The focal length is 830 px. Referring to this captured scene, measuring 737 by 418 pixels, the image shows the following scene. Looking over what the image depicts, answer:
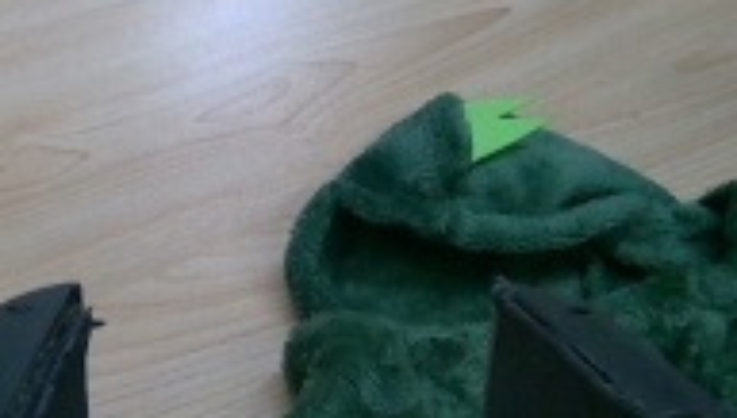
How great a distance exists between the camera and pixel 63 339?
3.39 inches

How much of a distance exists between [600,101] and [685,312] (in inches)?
4.18

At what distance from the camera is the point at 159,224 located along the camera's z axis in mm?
228

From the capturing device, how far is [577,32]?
33.1 centimetres

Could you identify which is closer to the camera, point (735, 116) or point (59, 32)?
point (59, 32)

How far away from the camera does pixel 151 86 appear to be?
264mm

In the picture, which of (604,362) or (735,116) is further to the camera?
(735,116)

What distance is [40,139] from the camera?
23.8cm

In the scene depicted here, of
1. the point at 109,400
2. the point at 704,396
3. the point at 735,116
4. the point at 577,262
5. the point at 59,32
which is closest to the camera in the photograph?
the point at 704,396

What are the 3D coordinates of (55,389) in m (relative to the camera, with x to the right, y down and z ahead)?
(-0.032, 0.018, 0.080)

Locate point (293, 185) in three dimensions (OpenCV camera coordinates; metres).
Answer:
(-0.023, -0.007, 0.250)

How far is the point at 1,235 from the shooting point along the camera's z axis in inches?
8.38

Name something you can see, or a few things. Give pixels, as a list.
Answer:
- garment (616,301)

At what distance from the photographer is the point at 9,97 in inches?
9.73

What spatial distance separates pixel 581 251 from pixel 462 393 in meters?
0.066

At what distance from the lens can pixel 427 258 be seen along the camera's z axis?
233 mm

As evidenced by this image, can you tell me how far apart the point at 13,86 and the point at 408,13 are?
0.144m

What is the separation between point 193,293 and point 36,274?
0.042 meters
